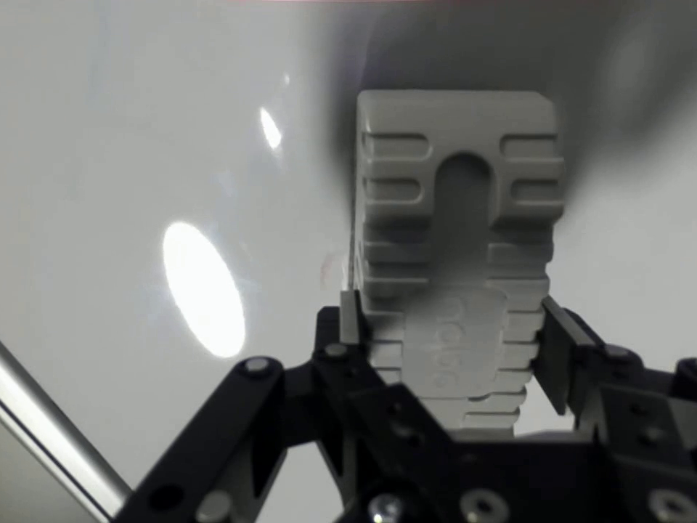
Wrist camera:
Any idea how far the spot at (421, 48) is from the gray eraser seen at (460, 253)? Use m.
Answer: 0.066 meters
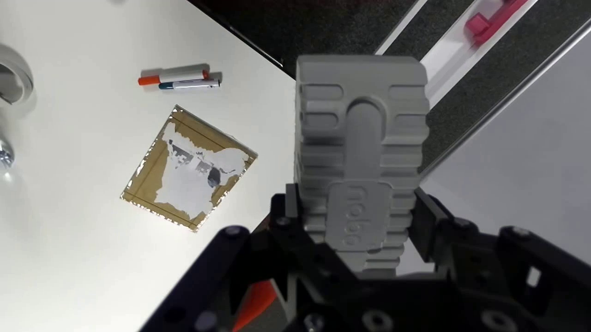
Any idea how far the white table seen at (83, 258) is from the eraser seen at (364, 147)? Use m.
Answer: 0.987 meters
